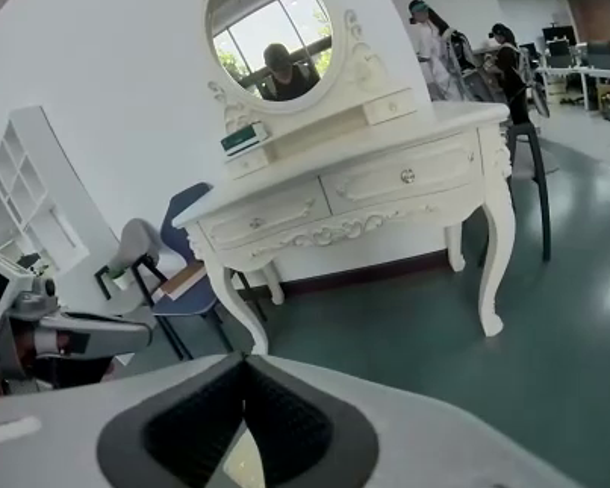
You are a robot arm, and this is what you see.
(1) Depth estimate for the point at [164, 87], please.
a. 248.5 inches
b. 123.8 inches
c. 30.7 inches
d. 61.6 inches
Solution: c
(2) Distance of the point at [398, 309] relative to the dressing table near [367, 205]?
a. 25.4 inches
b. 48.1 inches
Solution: a
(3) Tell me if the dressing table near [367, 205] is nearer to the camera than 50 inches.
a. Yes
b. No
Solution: a
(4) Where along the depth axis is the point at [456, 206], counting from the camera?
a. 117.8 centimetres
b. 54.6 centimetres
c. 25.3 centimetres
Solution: b
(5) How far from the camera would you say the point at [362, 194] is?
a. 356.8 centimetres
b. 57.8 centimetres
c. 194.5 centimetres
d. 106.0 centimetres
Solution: b
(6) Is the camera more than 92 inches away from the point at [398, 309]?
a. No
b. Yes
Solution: a
